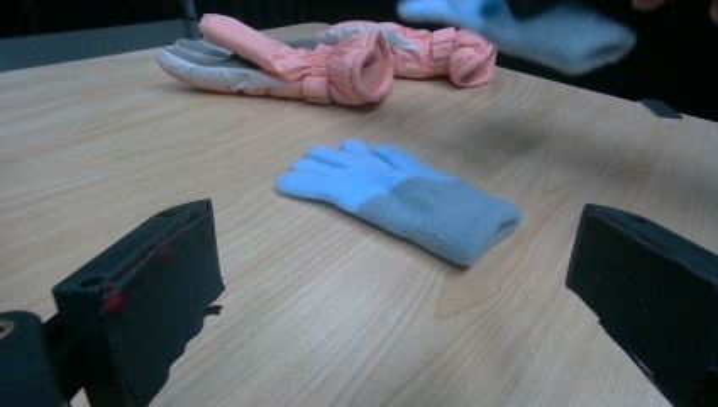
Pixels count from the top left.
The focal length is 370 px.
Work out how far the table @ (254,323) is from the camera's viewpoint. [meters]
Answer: 0.146 m
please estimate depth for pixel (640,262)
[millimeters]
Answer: 72 mm
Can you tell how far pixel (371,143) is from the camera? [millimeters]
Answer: 276 mm
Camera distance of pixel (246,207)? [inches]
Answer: 8.1 in
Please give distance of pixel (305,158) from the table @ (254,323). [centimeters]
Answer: 12.3 cm
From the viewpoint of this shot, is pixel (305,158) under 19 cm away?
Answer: No
